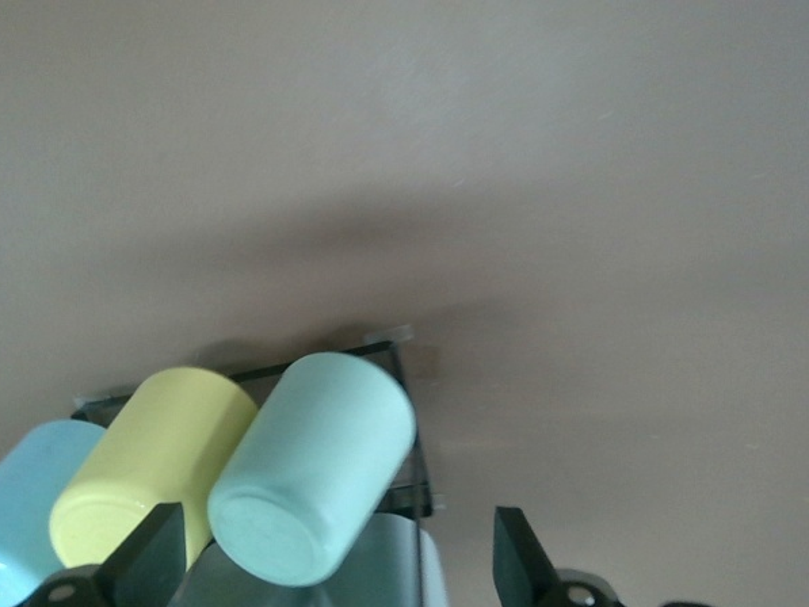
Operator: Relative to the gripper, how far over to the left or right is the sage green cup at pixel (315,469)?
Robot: 1.4 centimeters left, roughly.
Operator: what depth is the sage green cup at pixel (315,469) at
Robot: About 20.4 centimeters.
